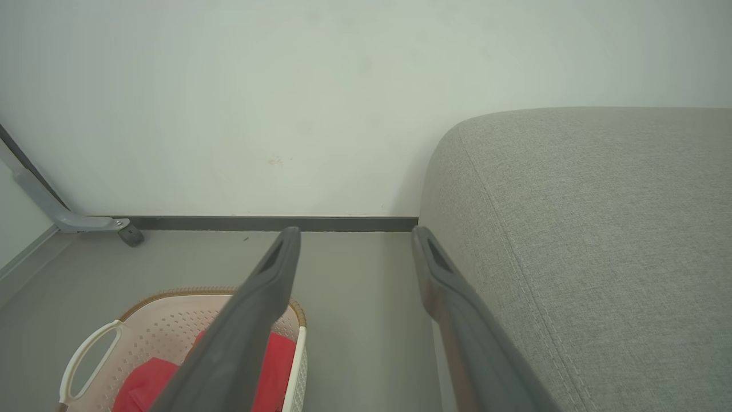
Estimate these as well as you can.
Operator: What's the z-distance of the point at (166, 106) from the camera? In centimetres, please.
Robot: 56.0 centimetres
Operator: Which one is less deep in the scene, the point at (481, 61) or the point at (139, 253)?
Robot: the point at (481, 61)
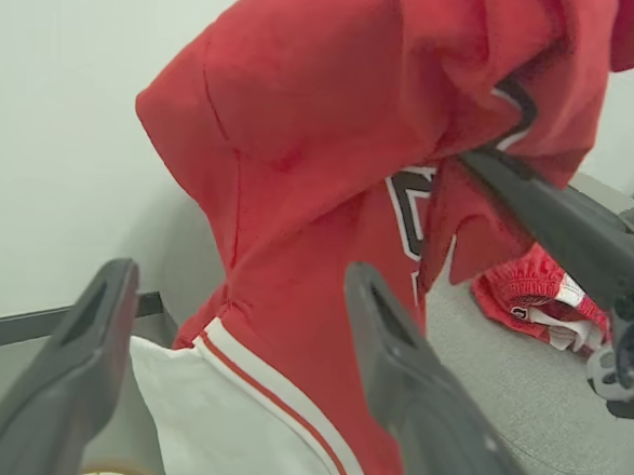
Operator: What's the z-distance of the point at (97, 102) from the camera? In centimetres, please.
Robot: 57.2 centimetres
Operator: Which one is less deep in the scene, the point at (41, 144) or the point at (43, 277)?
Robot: the point at (41, 144)
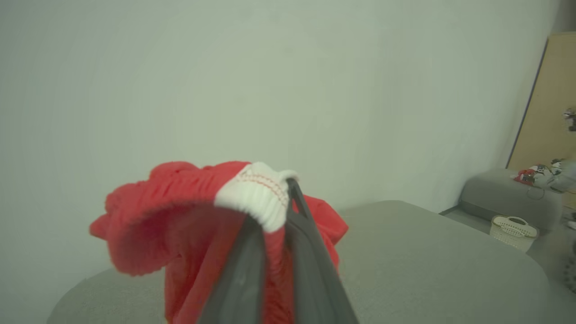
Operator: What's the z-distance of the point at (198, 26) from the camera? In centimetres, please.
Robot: 39.4 centimetres
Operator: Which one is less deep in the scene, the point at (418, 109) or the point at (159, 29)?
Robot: the point at (159, 29)
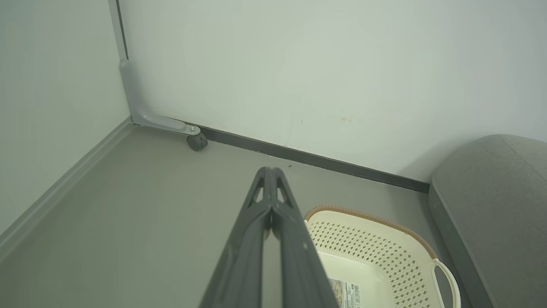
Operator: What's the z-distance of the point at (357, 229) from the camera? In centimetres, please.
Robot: 51.4 centimetres
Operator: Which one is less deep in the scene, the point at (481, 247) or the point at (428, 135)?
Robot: the point at (481, 247)
